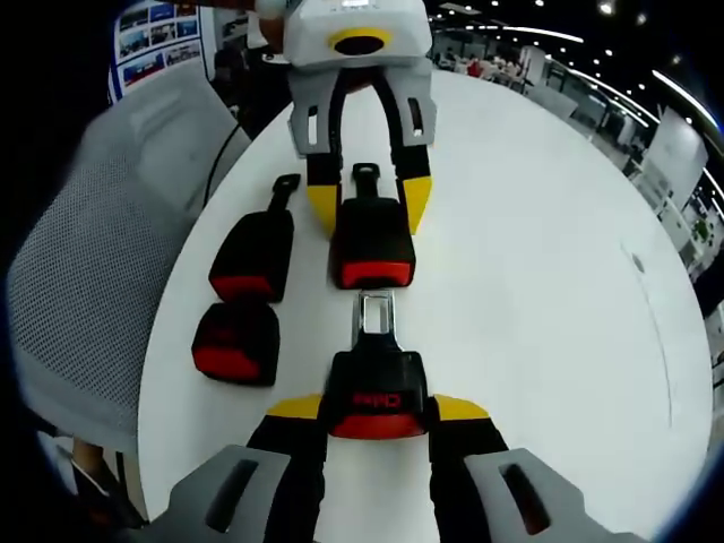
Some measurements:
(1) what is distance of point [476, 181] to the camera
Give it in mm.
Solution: Close to 257 millimeters.
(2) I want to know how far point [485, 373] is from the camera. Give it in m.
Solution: Depth: 0.140 meters.
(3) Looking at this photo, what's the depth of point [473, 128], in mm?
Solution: It's about 369 millimeters away.
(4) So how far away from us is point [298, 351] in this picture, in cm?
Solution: Somewhere near 14.7 centimeters.
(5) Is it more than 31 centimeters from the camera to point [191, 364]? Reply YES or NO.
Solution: NO
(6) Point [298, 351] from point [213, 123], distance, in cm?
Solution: Estimated: 36.0 centimeters.
